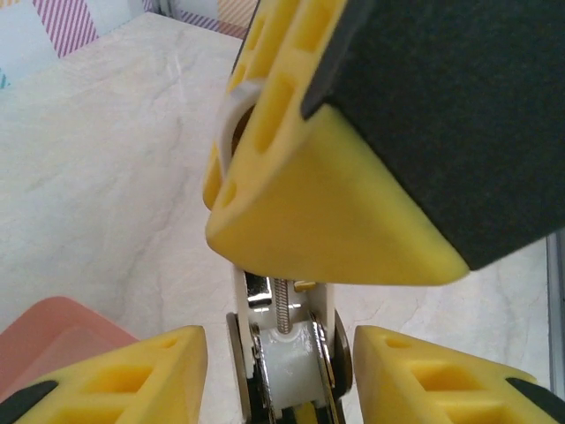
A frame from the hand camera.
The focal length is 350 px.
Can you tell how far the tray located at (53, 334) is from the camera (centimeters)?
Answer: 26.9 cm
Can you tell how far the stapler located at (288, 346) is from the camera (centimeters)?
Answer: 7.9 cm
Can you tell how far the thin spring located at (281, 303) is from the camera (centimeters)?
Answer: 7.8 cm
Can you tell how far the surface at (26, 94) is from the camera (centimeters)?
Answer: 47.2 cm
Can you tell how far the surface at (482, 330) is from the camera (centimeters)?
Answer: 30.3 cm
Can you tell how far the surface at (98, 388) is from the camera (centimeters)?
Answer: 6.6 cm
